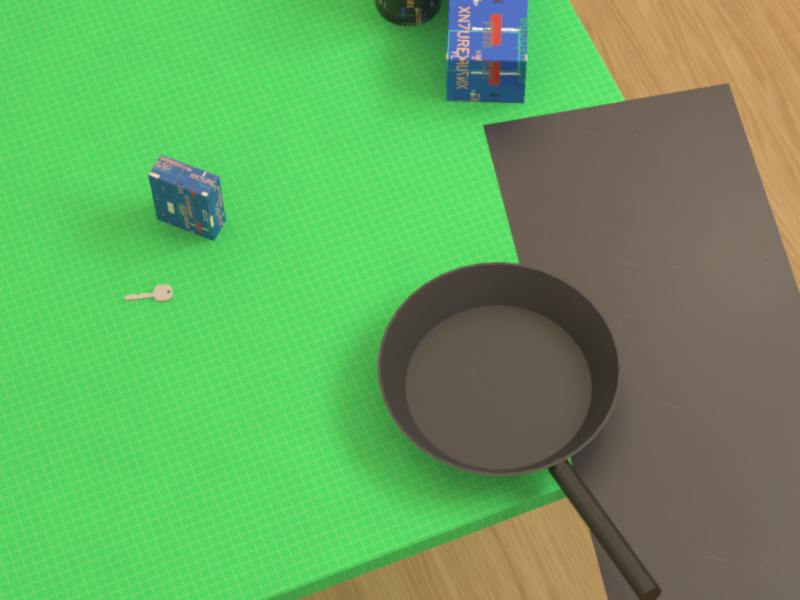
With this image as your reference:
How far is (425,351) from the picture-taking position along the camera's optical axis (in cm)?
220.7

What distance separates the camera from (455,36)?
231.8cm

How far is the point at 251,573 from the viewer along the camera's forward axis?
2092 millimetres

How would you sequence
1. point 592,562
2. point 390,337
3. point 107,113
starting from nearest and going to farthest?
point 390,337 → point 107,113 → point 592,562

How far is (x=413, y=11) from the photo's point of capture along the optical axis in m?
2.39

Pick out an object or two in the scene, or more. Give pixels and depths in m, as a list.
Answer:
- key (157, 294): 2.247 m
- box (187, 197): 2.228 m

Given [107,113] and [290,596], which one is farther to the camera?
[107,113]

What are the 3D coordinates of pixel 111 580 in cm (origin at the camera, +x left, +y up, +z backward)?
(27.5, -26.8, -209.1)

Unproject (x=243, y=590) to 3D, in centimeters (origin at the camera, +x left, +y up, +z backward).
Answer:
(14.9, -27.6, -208.3)

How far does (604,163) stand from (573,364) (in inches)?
9.81

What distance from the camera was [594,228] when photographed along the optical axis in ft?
7.49

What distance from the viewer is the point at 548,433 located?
2.16m

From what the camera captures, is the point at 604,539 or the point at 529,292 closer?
the point at 604,539

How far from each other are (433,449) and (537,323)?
0.608 feet

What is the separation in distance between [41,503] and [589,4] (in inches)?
54.35

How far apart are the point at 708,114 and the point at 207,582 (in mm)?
746

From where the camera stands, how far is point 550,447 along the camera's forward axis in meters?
2.15

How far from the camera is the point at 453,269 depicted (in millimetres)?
2208
